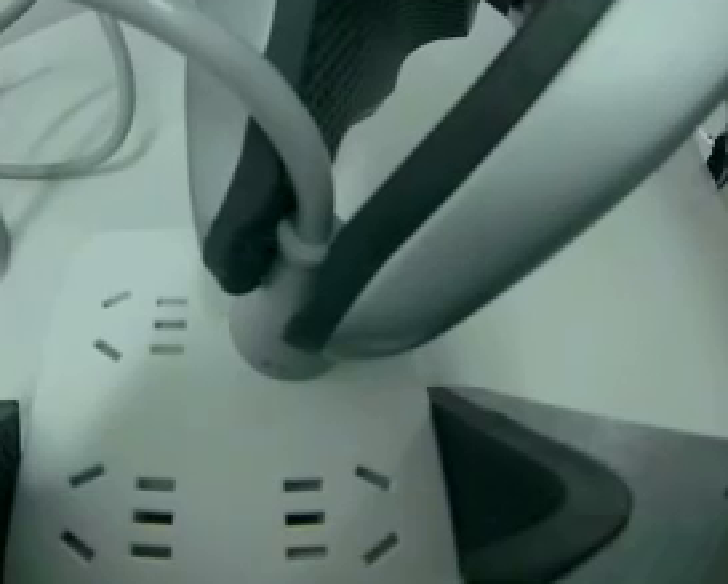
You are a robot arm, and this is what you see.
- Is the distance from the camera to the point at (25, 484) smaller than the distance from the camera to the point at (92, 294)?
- yep
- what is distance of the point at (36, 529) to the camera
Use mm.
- About 60 millimetres.
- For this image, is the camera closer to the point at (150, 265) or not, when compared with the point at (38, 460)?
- nope
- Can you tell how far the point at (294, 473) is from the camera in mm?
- I'd estimate 84 millimetres.
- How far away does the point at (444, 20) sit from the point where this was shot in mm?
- Around 84 millimetres.
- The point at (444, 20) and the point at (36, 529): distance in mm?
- Somewhere around 143 millimetres.
